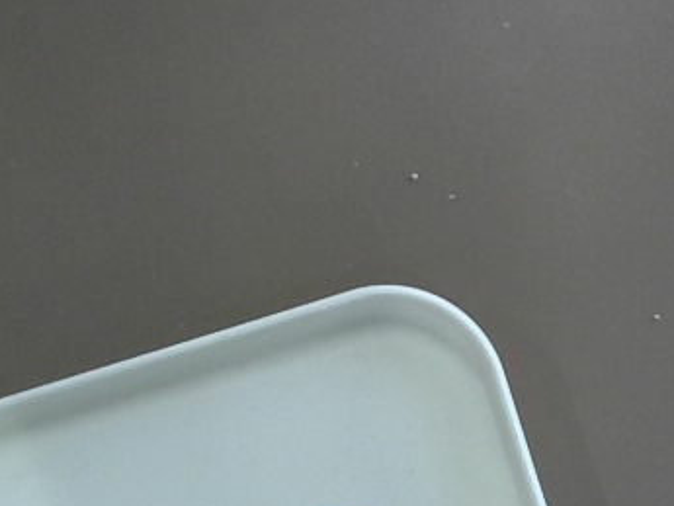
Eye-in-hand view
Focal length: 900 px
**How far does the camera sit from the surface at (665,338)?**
Looks like 25.6 cm.

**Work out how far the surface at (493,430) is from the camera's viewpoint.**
Looks like 26.0 cm.

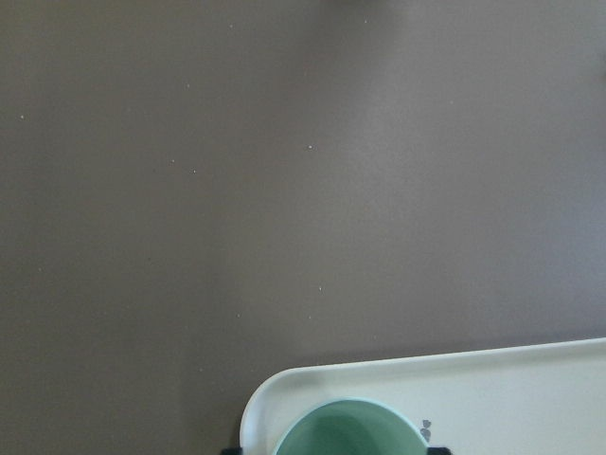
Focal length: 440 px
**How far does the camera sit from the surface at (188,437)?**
Looks like 25.3 cm.

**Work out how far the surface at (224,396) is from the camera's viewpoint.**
Looks like 26.3 cm.

